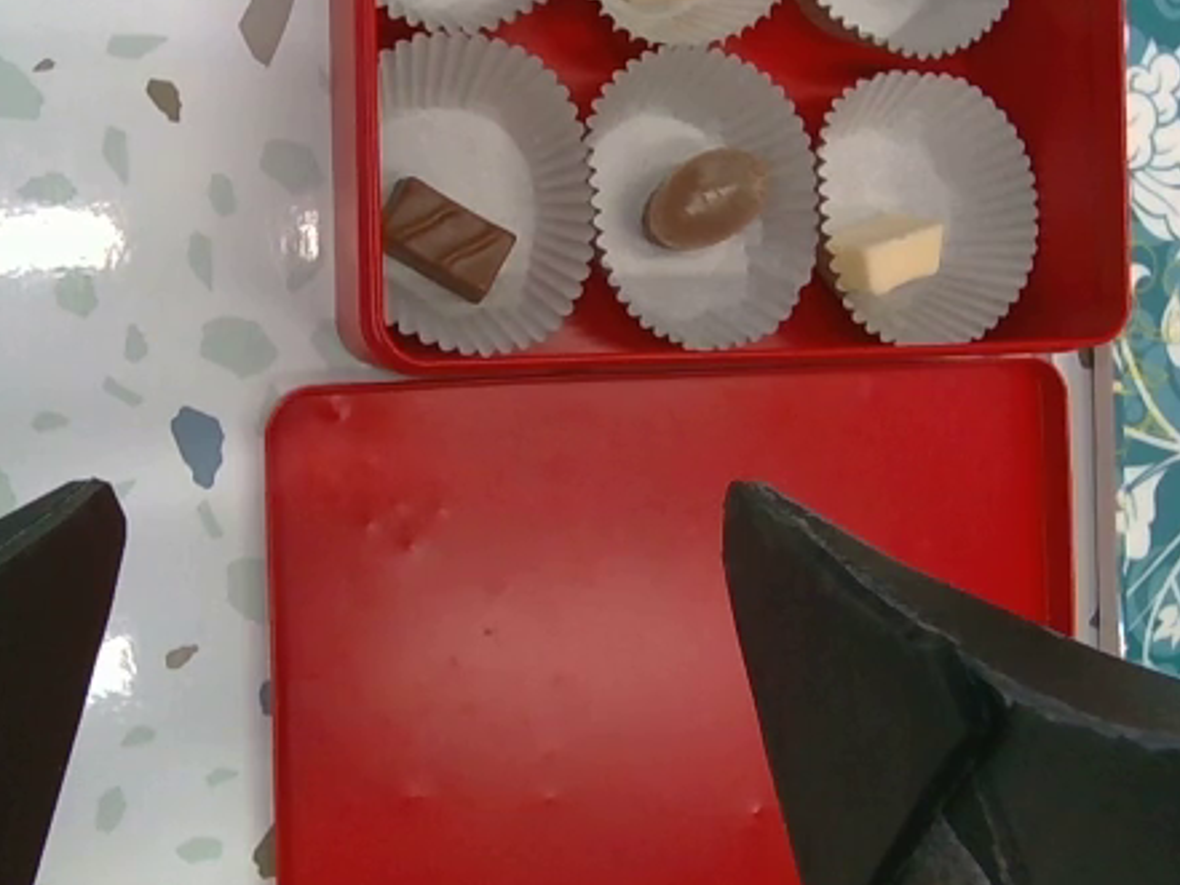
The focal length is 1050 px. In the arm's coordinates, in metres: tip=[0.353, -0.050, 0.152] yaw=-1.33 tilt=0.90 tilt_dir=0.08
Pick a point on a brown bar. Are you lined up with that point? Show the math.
Brown bar: pixel (437, 239)
Spot straight below the gripper: (335, 440)
Offset right in the picture ≈ 0.024 m
Offset up in the picture ≈ 0.053 m
Picture right, in the arm's axes = (cos(yaw), sin(yaw)) = (cos(-1.33), sin(-1.33)) = (0.238, -0.971)
Picture up, in the arm's axes = (-sin(yaw), cos(yaw)) = (0.971, 0.238)
Move = offset right * picture right + offset up * picture up = 0.024 * (0.238, -0.971) + 0.053 * (0.971, 0.238) = (0.057, -0.011) m
New position = tip + move = (0.353, -0.050) + (0.057, -0.011) = (0.410, -0.061) m
Distance to move = sqrt(0.057^2 + (-0.011)^2) = 0.058 m
Lined up (within 0.02 m)? 0.058 >= 0.02, so no
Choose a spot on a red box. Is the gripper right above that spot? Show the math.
Red box: pixel (1050, 65)
Spot straight below the gripper: (335, 440)
Offset right in the picture ≈ 0.196 m
Offset up in the picture ≈ 0.106 m
Picture right, in the arm's axes = (cos(yaw), sin(yaw)) = (cos(-1.33), sin(-1.33)) = (0.238, -0.971)
Picture up, in the arm's axes = (-sin(yaw), cos(yaw)) = (0.971, 0.238)
Move = offset right * picture right + offset up * picture up = 0.196 * (0.238, -0.971) + 0.106 * (0.971, 0.238) = (0.150, -0.165) m
New position = tip + move = (0.353, -0.050) + (0.150, -0.165) = (0.503, -0.215) m
Distance to move = sqrt(0.150^2 + (-0.165)^2) = 0.223 m
Lined up (within 0.02 m)? 0.223 >= 0.02, so no
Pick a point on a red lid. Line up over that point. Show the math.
Red lid: pixel (520, 774)
Spot straight below the gripper: (335, 440)
Offset right in the picture ≈ 0.054 m
Offset up in the picture ≈ -0.096 m
Picture right, in the arm's axes = (cos(yaw), sin(yaw)) = (cos(-1.33), sin(-1.33)) = (0.238, -0.971)
Picture up, in the arm's axes = (-sin(yaw), cos(yaw)) = (0.971, 0.238)
Move = offset right * picture right + offset up * picture up = 0.054 * (0.238, -0.971) + (-0.096) * (0.971, 0.238) = (-0.080, -0.075) m
New position = tip + move = (0.353, -0.050) + (-0.080, -0.075) = (0.273, -0.125) m
Distance to move = sqrt((-0.080)^2 + (-0.075)^2) = 0.110 m
Lined up before the move (within 0.02 m)? 0.110 >= 0.02, so no
